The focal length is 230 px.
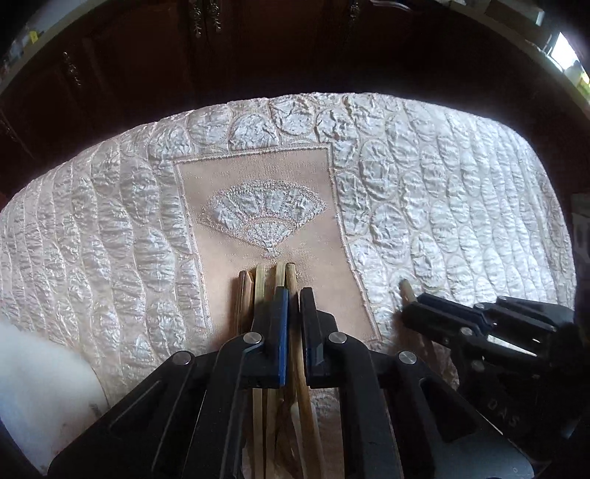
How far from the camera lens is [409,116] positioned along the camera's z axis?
0.487 ft

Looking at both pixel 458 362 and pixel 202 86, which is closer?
pixel 458 362

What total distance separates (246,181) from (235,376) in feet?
0.365

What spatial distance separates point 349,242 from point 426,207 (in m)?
0.075

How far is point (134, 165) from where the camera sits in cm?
12.1

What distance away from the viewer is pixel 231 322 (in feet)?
0.417

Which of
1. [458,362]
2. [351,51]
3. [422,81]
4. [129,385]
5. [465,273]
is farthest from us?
[422,81]

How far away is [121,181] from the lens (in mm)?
121

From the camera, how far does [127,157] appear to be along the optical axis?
4.68 inches

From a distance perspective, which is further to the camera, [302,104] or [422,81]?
[422,81]

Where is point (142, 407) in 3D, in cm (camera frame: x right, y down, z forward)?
(-4.6, 5.1, 4.4)

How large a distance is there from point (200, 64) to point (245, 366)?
71.7cm

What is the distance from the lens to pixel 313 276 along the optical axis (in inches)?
5.49

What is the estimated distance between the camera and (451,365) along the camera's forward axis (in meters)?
0.119

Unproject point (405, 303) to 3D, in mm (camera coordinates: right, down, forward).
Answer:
(77, 42, 137)

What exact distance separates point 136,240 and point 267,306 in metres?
0.102

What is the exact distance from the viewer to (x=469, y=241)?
6.11 inches

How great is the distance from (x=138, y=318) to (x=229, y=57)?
680mm

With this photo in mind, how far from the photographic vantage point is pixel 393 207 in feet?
0.498

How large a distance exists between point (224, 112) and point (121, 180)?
8.6cm

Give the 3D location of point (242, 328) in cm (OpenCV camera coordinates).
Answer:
(-2.8, 5.0, 12.2)

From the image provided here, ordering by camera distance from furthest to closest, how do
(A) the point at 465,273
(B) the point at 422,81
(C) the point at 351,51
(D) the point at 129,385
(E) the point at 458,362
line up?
(B) the point at 422,81, (C) the point at 351,51, (A) the point at 465,273, (D) the point at 129,385, (E) the point at 458,362

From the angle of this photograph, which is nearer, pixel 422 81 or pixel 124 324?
pixel 124 324
